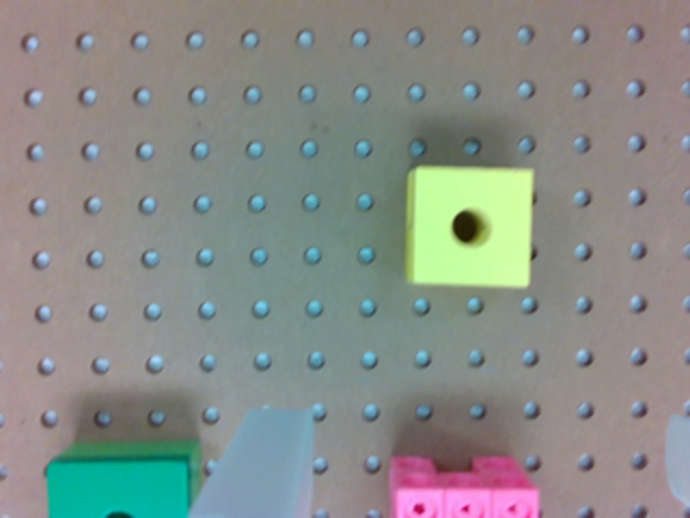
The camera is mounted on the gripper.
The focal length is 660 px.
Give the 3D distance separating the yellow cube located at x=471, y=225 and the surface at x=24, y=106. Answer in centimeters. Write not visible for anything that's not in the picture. 21
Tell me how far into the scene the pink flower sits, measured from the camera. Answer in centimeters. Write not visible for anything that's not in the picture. not visible
